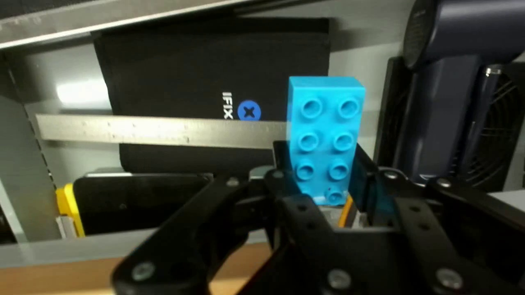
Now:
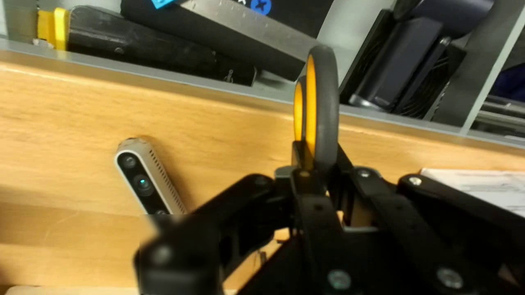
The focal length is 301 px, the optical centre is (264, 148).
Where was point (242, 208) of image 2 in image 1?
on the gripper
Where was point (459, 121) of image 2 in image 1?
out of view
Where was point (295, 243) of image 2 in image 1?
on the gripper
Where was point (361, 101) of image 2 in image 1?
hidden
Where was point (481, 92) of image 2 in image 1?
out of view
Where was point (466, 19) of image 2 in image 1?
[512, 34]
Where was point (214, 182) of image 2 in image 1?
out of view
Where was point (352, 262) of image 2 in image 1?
on the gripper
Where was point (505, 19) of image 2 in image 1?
out of view
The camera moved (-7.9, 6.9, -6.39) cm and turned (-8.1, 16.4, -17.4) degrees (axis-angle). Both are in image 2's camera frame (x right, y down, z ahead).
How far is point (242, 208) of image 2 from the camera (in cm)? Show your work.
Same point in image 1: it moves with the camera, so can't triangulate
Estimated depth ≈ 10.2 cm
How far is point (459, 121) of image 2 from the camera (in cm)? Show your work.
Same point in image 1: out of view, so can't triangulate
Estimated depth ≈ 37.4 cm
